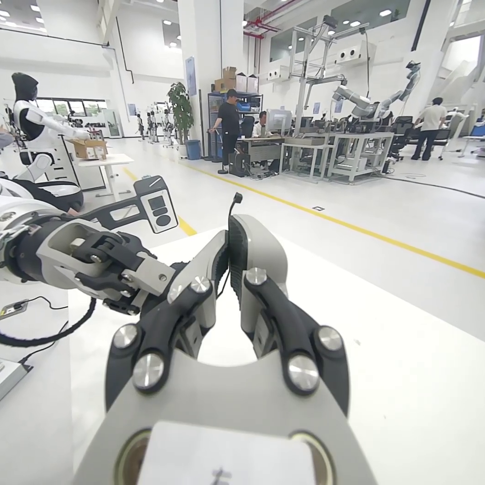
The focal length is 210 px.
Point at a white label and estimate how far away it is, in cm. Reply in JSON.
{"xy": [181, 453], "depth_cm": 4.3}
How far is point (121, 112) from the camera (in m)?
5.596
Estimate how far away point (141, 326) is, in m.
0.072
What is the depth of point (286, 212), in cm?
252.8
